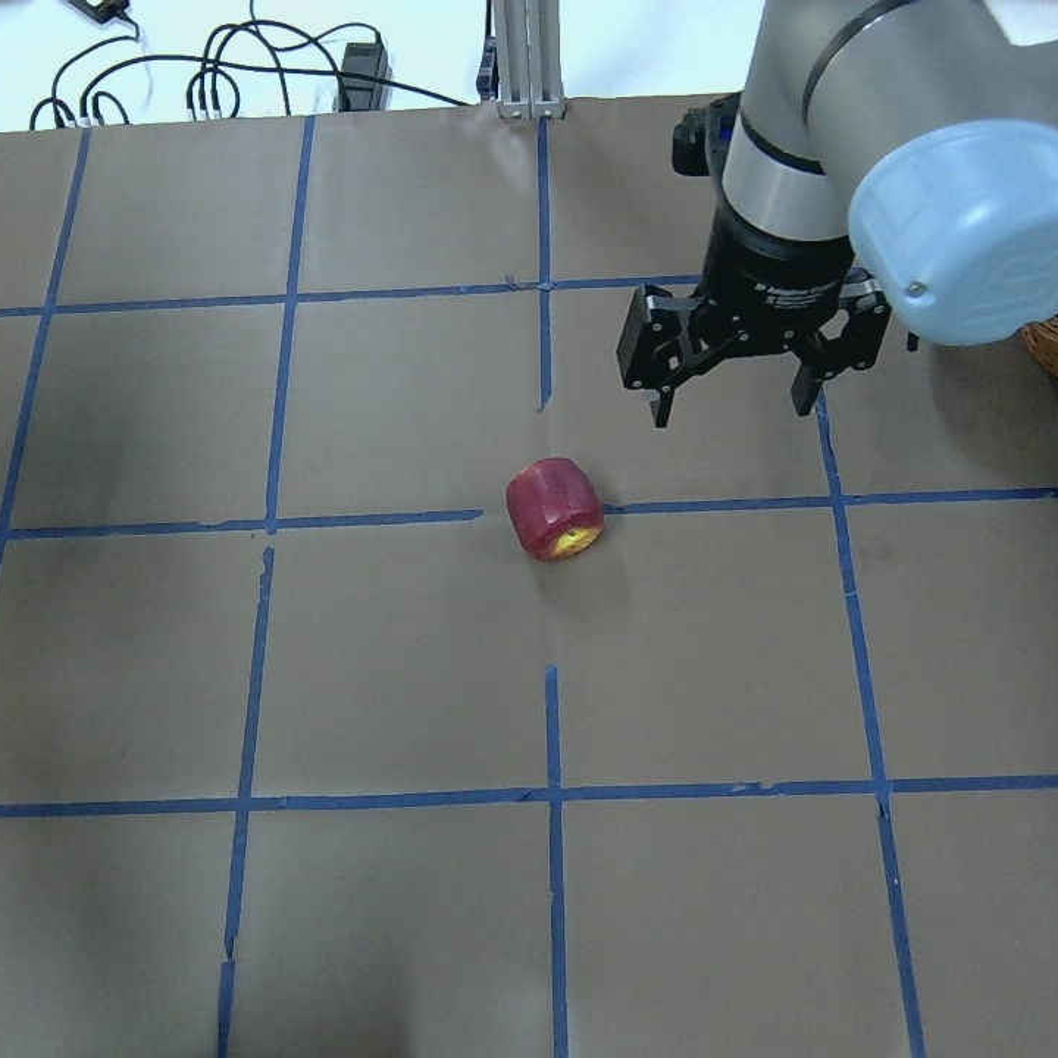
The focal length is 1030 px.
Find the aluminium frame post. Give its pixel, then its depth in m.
(529, 33), 0.974 m
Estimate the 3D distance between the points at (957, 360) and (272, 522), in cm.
62.4
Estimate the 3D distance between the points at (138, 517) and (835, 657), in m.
0.604
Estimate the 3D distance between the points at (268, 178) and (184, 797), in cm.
62.3
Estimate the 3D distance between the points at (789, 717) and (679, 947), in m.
0.191
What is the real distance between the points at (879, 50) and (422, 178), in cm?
74.2
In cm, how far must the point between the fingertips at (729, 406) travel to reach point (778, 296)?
14.2
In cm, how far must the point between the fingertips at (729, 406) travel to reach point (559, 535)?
21.5
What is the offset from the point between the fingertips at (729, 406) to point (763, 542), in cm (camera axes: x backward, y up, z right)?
-20.9, -9.0, 7.0
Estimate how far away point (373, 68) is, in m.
1.194
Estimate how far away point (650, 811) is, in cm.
77.6
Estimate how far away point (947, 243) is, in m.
0.331
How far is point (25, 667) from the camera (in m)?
0.854
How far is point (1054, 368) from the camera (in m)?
0.904
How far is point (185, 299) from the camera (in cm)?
99.6
